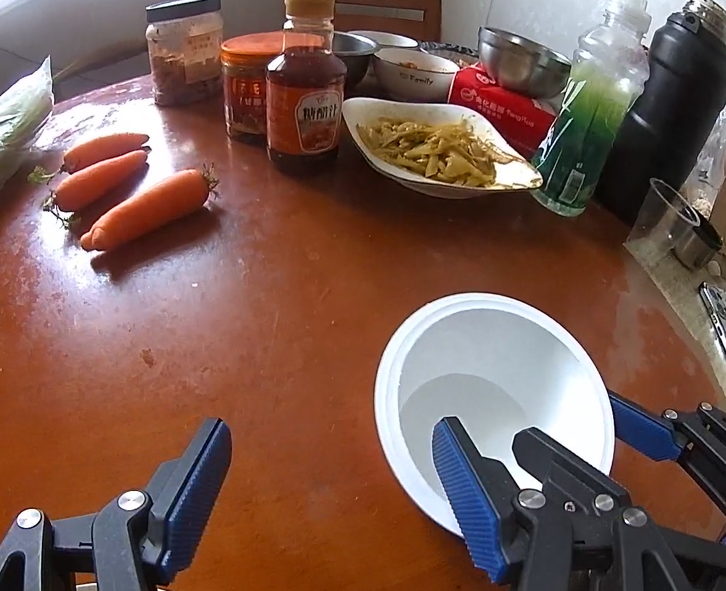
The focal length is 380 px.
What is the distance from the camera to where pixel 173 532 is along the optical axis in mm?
62

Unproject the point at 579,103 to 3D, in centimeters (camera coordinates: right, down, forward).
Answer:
(18.6, -16.5, 25.4)

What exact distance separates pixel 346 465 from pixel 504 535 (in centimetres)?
10.9

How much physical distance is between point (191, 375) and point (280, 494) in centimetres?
7.7

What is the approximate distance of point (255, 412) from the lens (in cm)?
17.3

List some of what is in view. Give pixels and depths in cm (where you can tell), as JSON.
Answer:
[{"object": "sauce bottle", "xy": [305, 91], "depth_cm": 24.6}, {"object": "black flask", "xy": [672, 110]}, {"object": "green bottle", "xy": [592, 110], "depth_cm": 25.0}, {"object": "brown round table", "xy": [247, 326], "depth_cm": 20.3}, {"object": "white bowl", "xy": [493, 381], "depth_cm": 19.0}]

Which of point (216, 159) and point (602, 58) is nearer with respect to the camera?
point (602, 58)

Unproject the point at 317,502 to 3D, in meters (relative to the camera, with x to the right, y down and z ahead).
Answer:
(-0.019, 0.092, 0.150)

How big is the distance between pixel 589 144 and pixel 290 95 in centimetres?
25.1

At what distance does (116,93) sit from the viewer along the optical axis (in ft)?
1.409

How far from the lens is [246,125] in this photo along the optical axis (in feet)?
1.048

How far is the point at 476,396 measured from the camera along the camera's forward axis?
187 millimetres

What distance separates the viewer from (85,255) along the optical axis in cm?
22.0

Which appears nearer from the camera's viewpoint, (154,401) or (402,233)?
(154,401)

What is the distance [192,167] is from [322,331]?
0.678 ft

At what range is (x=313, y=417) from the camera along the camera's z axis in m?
0.176

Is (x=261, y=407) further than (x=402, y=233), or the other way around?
(x=402, y=233)

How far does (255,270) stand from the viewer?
23.1 centimetres
